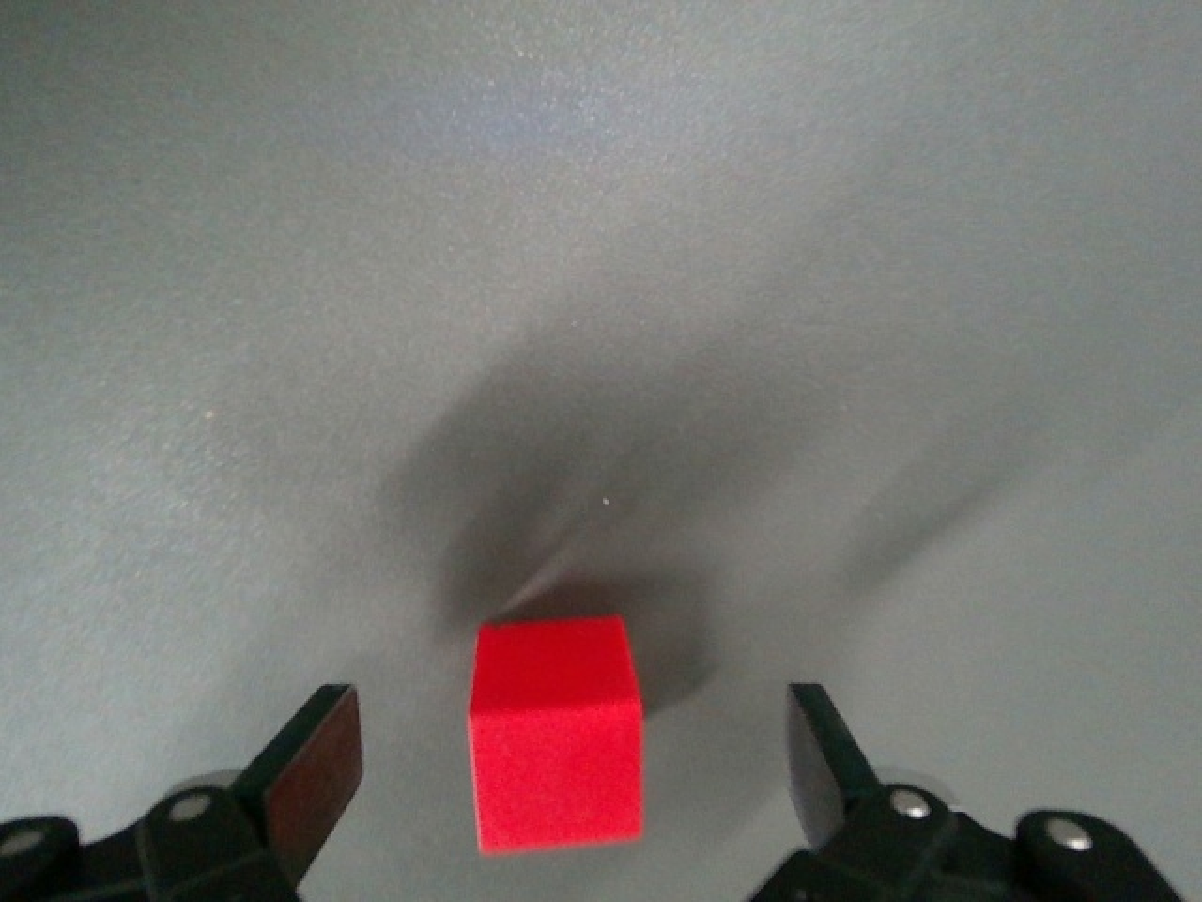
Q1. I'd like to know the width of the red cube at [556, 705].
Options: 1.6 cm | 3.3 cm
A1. 3.3 cm

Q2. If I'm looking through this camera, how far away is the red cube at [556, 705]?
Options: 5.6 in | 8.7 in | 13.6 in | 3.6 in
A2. 5.6 in

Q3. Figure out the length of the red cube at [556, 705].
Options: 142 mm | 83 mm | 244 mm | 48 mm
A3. 48 mm

